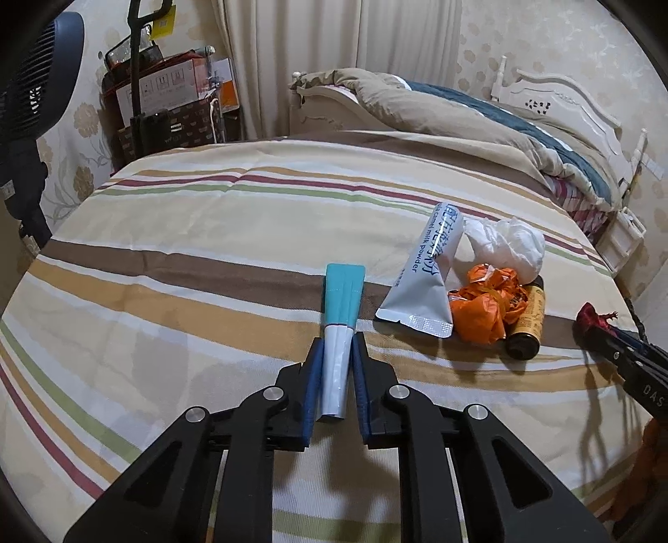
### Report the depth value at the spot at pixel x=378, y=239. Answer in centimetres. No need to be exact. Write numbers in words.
Nineteen centimetres

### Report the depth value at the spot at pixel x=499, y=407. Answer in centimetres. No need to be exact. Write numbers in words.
Eleven centimetres

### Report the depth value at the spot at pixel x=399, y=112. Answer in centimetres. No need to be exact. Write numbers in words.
Fifty centimetres

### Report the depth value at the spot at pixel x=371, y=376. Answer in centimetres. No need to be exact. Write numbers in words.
Nine centimetres

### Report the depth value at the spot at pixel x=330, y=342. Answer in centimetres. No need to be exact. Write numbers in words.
Twelve centimetres

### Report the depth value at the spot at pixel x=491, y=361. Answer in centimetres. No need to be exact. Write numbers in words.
Thirteen centimetres

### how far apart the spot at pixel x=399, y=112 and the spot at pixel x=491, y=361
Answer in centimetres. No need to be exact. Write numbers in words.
Fifty-nine centimetres

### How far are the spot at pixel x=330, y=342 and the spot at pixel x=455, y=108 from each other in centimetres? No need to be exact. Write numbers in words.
Sixty-five centimetres

